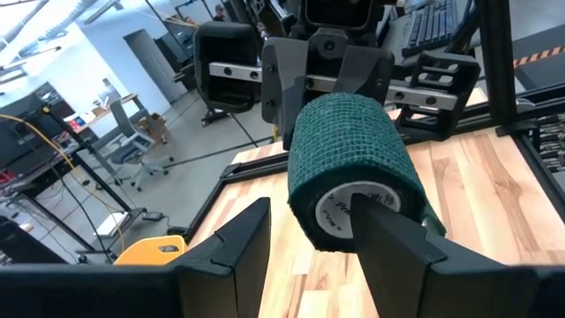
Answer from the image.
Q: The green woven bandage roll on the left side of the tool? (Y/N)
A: N
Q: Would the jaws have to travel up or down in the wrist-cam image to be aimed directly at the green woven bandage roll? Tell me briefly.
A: Go up to aim at the green woven bandage roll.
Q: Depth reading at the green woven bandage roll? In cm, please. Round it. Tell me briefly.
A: It's roughly 9 cm from the lens.
